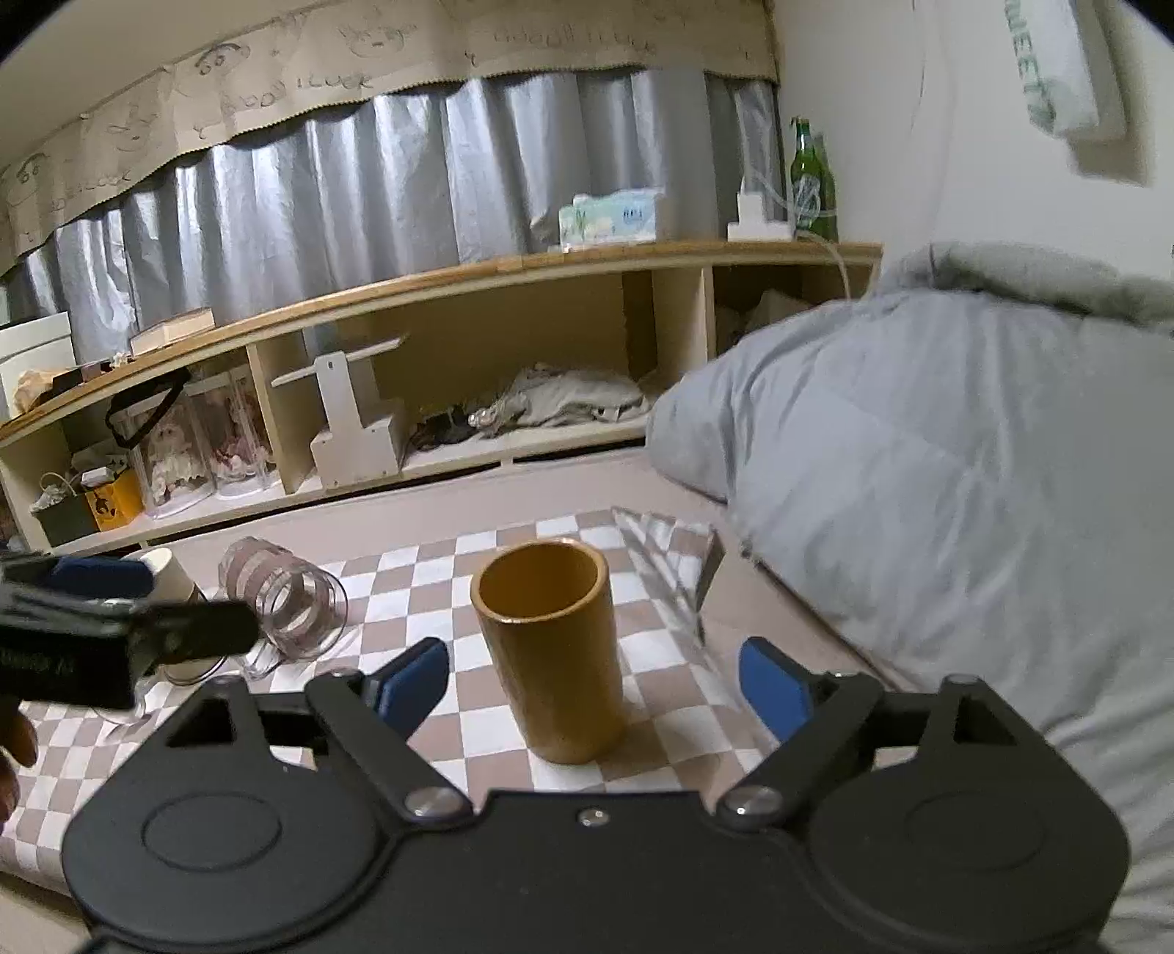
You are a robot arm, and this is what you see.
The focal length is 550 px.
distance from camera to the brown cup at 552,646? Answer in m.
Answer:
roughly 0.252m
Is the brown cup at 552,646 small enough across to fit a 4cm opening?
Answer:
no
